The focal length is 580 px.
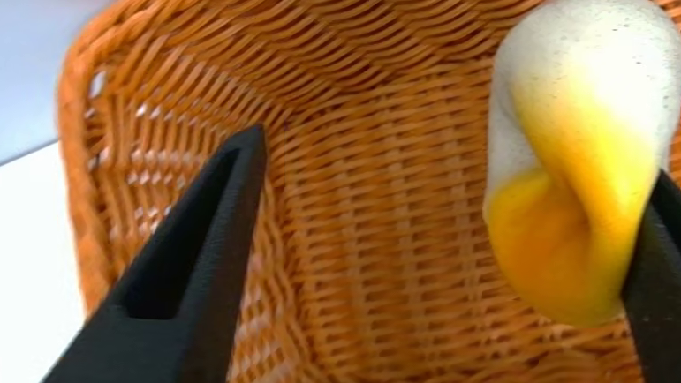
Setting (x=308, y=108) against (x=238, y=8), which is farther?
(x=308, y=108)

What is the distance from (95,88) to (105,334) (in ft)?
0.494

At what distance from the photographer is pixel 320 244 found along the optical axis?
24.3cm

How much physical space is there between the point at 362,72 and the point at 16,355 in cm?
26.5

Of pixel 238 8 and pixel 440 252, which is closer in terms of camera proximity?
pixel 238 8

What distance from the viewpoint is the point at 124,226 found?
0.667 ft

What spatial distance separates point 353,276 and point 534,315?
0.236 feet

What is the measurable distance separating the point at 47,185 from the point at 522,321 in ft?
0.893

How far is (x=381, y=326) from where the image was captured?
0.759 ft

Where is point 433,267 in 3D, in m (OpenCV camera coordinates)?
(0.036, 0.030, 0.223)

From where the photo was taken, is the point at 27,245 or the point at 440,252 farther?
the point at 27,245

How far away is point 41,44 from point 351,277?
150 millimetres

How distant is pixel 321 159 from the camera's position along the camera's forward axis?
24.2 centimetres

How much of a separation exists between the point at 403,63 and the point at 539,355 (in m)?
0.121

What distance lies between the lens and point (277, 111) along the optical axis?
24.4 centimetres

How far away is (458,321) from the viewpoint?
0.218 metres

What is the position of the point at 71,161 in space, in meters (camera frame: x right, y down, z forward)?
(-0.091, -0.010, 0.199)

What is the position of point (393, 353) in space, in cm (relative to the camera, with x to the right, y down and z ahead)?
(2.1, 6.4, 22.9)

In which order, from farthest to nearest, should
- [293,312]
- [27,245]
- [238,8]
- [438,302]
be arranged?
[27,245] → [293,312] → [438,302] → [238,8]

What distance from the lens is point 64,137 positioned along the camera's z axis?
7.92 inches

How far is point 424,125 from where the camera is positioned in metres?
0.226

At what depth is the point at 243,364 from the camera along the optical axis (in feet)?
0.730

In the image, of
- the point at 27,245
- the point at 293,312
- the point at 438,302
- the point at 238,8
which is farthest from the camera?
the point at 27,245
